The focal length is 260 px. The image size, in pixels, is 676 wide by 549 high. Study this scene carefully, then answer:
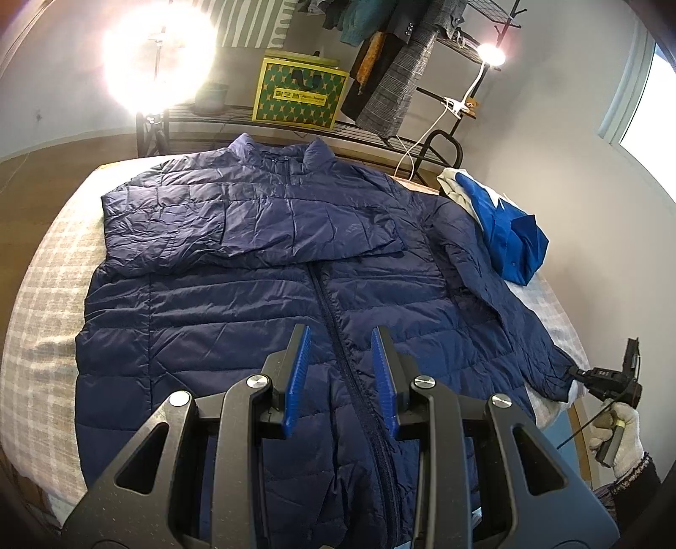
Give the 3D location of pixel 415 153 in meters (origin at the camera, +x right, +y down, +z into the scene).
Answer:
(0.442, -0.677, 1.380)

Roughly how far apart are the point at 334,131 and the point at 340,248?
87.3 cm

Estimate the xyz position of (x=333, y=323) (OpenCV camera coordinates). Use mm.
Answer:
(-6, 62, 291)

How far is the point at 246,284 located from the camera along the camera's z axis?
29.0 centimetres

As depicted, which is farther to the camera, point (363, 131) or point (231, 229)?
point (363, 131)

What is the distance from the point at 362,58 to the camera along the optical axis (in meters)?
0.812

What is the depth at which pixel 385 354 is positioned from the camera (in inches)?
4.08

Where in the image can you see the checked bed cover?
(46, 270)

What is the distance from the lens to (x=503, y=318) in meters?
0.332

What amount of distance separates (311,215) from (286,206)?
0.043 metres

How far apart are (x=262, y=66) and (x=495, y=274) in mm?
993

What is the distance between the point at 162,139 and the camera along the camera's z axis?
506 mm

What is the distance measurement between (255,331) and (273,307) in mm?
37

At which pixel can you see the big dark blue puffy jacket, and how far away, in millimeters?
[262,270], 312 millimeters

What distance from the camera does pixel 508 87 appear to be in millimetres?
1082

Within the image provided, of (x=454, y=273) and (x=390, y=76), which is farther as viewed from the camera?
(x=390, y=76)

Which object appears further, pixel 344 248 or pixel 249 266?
pixel 344 248

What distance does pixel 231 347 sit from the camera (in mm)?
234

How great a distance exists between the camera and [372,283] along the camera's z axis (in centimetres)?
34.6
